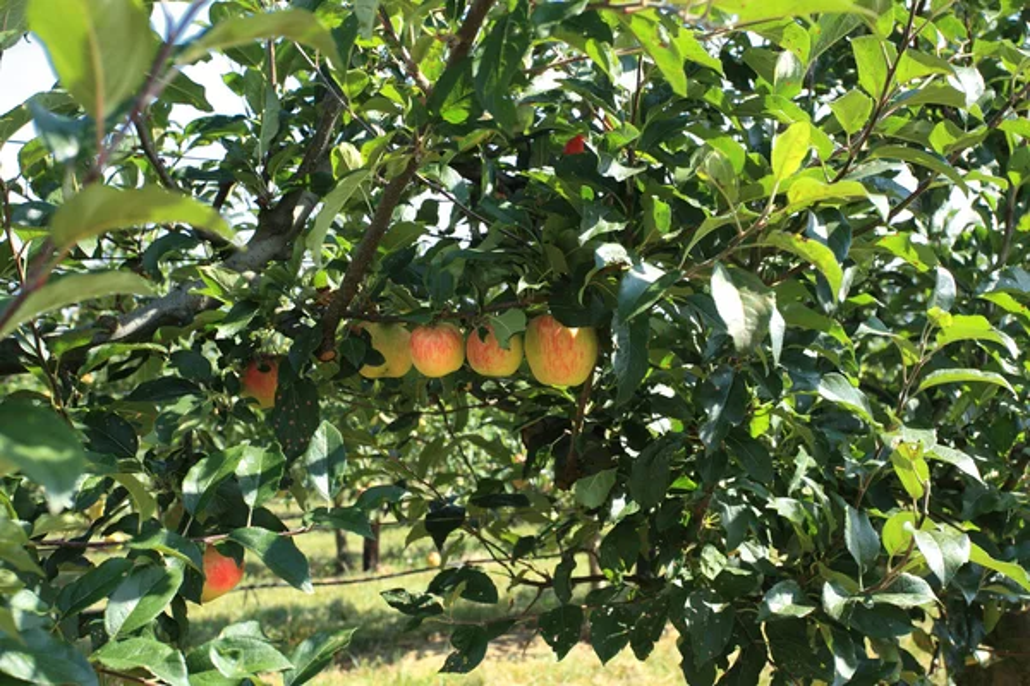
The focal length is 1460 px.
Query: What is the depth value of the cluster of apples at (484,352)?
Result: 1.46 meters.
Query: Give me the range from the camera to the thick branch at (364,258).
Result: 1.33 meters.
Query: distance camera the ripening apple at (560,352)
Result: 1.39 meters.
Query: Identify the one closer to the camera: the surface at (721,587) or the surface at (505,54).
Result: The surface at (505,54).
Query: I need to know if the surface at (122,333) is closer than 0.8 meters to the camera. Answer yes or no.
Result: No.
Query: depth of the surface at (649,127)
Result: 1.32 meters.
